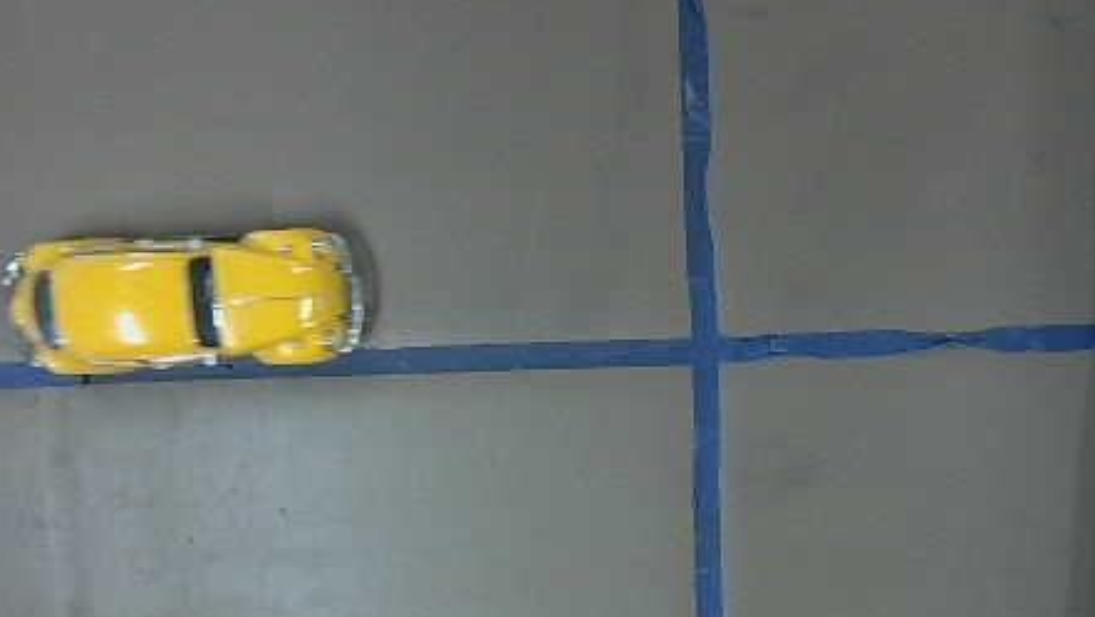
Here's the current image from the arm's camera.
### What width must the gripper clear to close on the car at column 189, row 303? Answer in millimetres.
Probably around 46 mm.

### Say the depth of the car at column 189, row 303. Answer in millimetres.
Estimated at 398 mm.

